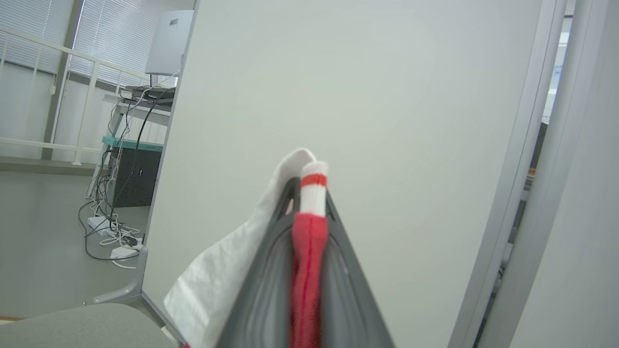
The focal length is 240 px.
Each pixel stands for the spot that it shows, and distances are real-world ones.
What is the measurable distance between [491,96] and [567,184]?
6.63 inches

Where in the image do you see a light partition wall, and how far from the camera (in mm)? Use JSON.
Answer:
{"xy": [348, 96], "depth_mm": 519}

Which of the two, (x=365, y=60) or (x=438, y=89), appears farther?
(x=365, y=60)

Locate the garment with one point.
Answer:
(307, 251)

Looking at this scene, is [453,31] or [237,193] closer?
[453,31]

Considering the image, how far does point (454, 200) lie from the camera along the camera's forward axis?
15.65 inches

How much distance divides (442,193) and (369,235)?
0.509 feet

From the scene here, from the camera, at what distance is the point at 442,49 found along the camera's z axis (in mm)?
423

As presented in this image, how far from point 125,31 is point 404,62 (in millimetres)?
2491

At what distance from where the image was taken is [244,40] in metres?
0.715

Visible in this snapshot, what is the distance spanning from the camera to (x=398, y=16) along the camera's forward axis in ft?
1.548

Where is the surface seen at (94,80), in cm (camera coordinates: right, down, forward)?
(-175.8, -74.4, 188.0)

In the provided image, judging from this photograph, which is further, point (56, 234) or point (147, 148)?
point (147, 148)

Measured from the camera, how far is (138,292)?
3.012 ft

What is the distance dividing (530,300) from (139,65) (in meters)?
2.741

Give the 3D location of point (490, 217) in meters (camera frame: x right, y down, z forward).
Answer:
(0.291, 0.074, 0.370)

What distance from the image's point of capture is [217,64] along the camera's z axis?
77.3 cm

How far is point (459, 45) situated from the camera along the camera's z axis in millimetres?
408

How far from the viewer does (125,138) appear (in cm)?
143.8
